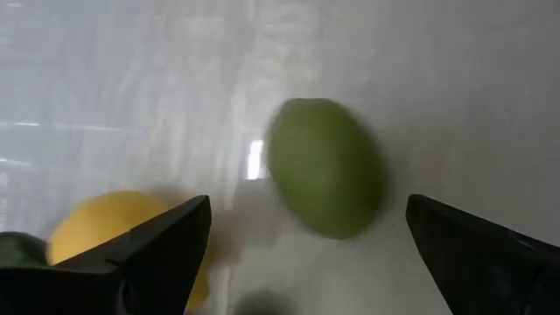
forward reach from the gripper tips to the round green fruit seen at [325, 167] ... 0.6 cm
